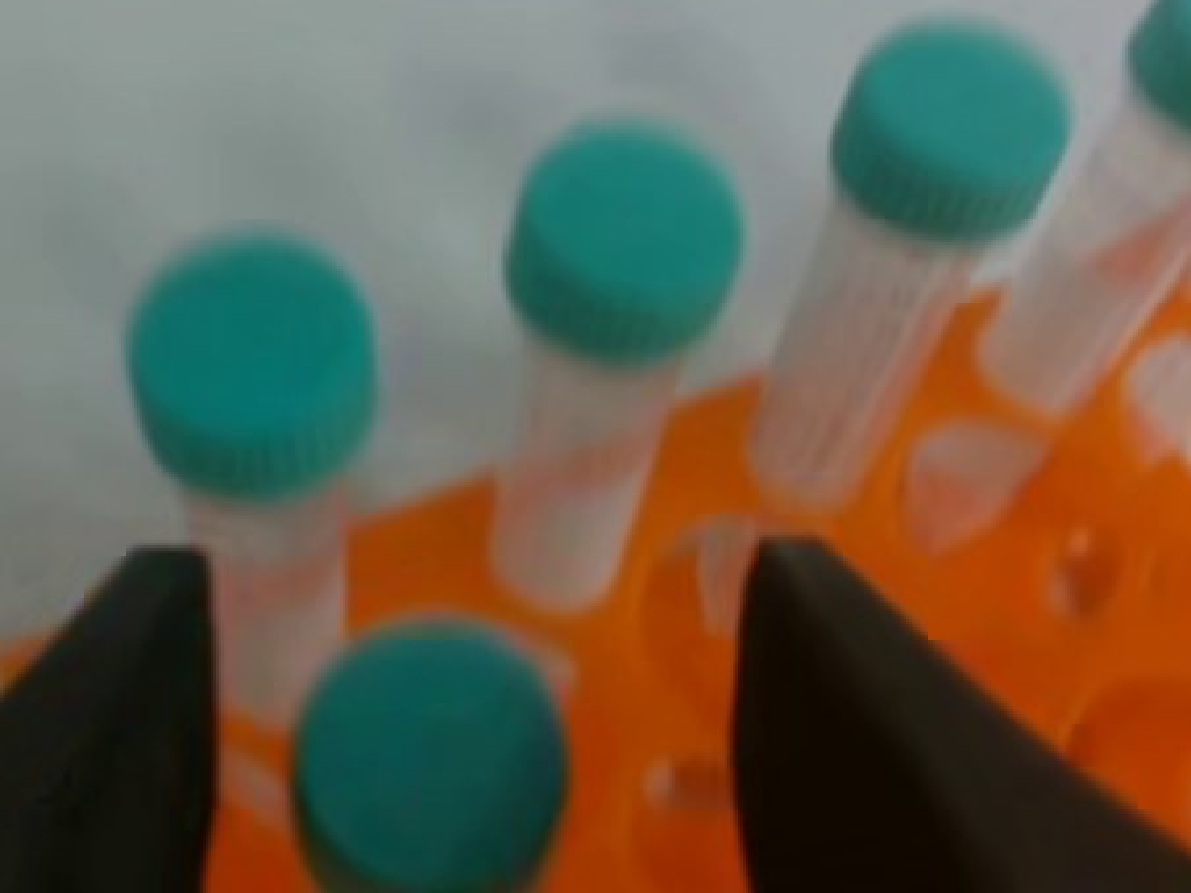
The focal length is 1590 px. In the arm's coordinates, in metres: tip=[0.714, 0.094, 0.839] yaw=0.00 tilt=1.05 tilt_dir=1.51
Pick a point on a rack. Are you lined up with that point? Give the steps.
Rack: at (1055, 686)
Spot straight below the gripper: below the picture
Offset right in the picture ≈ 0.096 m
Offset up in the picture ≈ 0.040 m
Picture right, in the arm's axes = (cos(yaw), sin(yaw)) = (cos(0.00), sin(0.00)) = (1.000, 0.000)
Picture up, in the arm's axes = (-sin(yaw), cos(yaw)) = (0.000, 1.000)
Move = offset right * picture right + offset up * picture up = 0.096 * (1.000, 0.000) + 0.040 * (0.000, 1.000) = (0.096, 0.040) m
Target = tip + move = (0.714, 0.094) + (0.096, 0.040) = (0.810, 0.134) m
Distance to move = sqrt(0.096^2 + 0.040^2) = 0.104 m
Lined up (within 0.02 m)? 0.104 >= 0.02, so no
